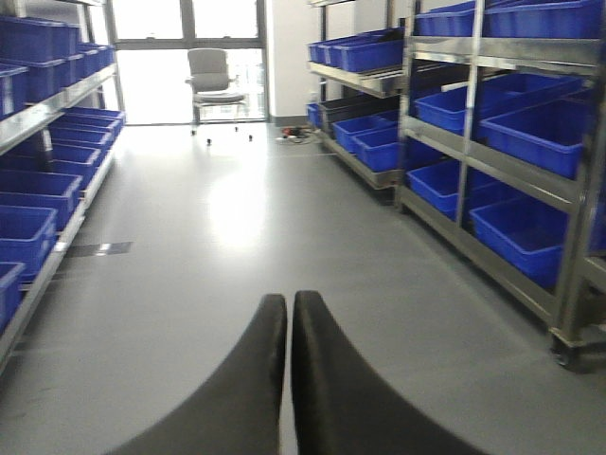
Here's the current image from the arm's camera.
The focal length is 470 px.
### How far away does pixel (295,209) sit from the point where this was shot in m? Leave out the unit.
2.89

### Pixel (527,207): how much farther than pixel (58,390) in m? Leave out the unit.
0.43

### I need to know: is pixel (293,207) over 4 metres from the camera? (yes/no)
no

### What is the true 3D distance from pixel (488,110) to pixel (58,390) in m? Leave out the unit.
1.78

